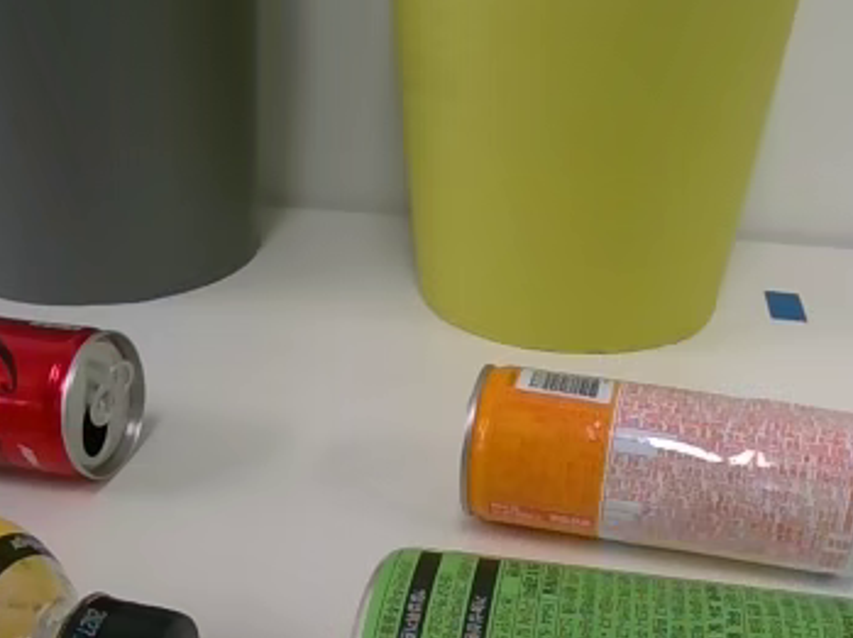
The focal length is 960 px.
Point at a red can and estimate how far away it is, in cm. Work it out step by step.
Location: (28, 392)
Opposite edges: (27, 474), (46, 326)
Apparent span = √((46 - 27)² + (474 - 326)²) = 149 px
True span ≈ 5.1 cm
Depth = focal length × true span / apparent span = 960 × 5.1 / 149 = 32.9 cm
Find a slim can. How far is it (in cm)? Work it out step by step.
Location: (680, 468)
Opposite edges: (666, 550), (691, 393)
Apparent span = √((691 - 666)² + (550 - 393)²) = 159 px
True span ≈ 5.1 cm
Depth = focal length × true span / apparent span = 960 × 5.1 / 159 = 30.8 cm
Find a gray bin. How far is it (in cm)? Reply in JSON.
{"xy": [94, 11], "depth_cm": 38.9}
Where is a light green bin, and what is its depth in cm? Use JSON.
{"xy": [595, 50], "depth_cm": 36.7}
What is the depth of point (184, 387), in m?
0.40
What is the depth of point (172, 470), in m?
0.35
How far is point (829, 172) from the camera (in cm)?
57.4
